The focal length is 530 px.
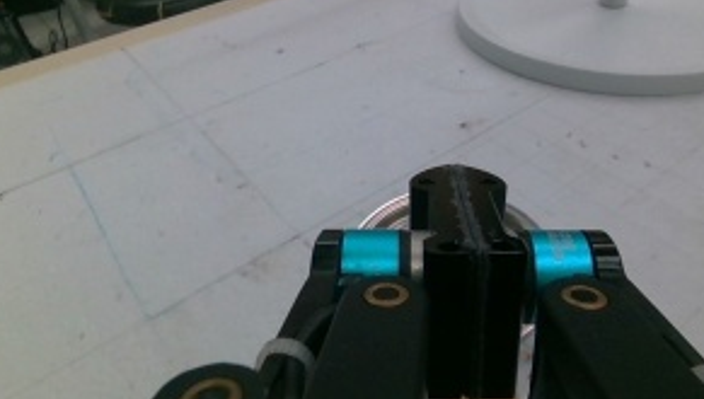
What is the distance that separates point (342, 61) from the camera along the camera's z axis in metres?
0.34

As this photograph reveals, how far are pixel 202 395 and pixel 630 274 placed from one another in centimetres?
17.1

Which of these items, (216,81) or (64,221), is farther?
(216,81)

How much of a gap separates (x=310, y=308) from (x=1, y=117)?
1.093 ft

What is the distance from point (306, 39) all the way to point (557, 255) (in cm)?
32.2

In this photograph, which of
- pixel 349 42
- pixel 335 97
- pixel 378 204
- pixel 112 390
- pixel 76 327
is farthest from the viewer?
pixel 349 42

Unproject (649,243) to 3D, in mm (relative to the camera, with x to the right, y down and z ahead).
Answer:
(115, 17, 193)

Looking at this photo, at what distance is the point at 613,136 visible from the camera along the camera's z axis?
245mm

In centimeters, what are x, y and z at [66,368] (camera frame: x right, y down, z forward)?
(-9.6, 5.7, 18.8)

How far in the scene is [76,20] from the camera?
1.71m

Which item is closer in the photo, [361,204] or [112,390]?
[112,390]

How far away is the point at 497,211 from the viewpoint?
84mm

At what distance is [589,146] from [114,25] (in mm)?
1113

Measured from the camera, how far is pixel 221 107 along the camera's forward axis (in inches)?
12.22

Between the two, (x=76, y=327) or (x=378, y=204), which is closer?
(x=76, y=327)

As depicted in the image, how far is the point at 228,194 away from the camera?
0.817ft

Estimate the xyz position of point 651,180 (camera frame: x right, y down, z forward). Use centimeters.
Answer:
(13.2, -0.8, 21.8)

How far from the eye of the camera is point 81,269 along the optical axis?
0.736ft

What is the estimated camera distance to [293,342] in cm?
6.8

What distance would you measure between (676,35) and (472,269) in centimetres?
30.2

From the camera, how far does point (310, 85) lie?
0.32 m

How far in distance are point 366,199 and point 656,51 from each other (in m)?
0.19

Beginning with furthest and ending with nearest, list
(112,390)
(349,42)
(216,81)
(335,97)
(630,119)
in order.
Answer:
(349,42) > (216,81) > (335,97) > (630,119) > (112,390)
